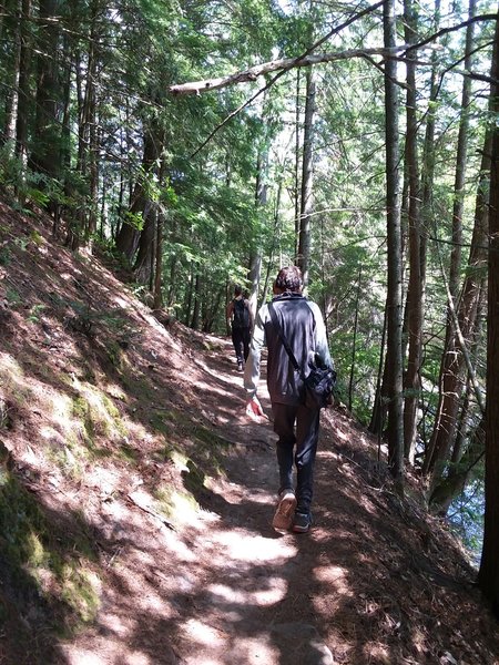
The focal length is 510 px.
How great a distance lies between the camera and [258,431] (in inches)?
306

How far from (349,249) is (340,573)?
461 inches

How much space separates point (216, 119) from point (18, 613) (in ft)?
29.0

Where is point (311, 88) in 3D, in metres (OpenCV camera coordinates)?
(1.68, -6.65, 13.99)

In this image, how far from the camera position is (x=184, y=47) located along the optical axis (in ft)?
29.2

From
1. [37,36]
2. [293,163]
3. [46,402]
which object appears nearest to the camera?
[46,402]

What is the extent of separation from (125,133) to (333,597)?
10.7 m

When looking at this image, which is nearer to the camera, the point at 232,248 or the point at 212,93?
the point at 212,93

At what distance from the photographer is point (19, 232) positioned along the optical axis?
26.7ft

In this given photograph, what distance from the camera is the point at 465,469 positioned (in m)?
10.0

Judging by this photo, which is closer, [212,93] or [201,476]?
[201,476]

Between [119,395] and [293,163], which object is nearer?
[119,395]

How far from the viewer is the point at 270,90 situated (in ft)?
40.6

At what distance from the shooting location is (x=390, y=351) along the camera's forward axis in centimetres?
744

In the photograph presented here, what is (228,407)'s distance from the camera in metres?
8.53

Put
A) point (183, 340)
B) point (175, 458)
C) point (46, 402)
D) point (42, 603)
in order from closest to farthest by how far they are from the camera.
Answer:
point (42, 603), point (46, 402), point (175, 458), point (183, 340)

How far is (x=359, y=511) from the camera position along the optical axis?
570cm

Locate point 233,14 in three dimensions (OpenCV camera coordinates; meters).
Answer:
(-0.38, -7.43, 12.02)

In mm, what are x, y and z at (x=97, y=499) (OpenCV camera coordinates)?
(-1161, 1271, 3916)

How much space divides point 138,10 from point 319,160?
1140 centimetres

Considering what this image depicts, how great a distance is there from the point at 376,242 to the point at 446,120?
10308mm

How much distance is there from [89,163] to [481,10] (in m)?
8.27

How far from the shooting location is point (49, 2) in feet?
30.8
